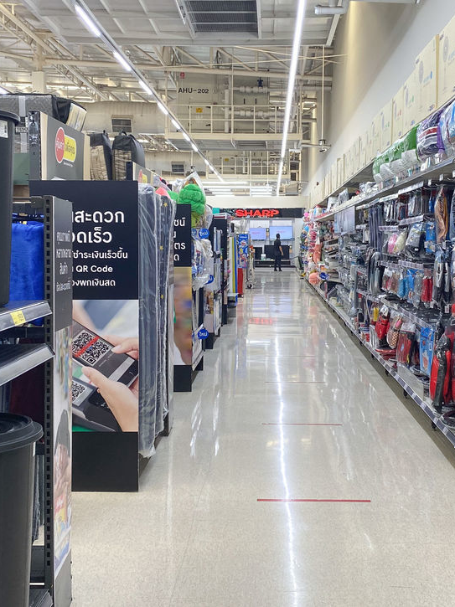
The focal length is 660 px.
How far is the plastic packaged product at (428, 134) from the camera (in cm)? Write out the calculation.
Endpoints: (443, 109), (418, 158)
True span ~ 35.5 cm
Span in the image = sqrt((443 - 418)**2 + (158 - 109)**2) = 55 px
Distance = focal length * true span / span in the image = 660 * 35.5 / 55 = 426.0 cm
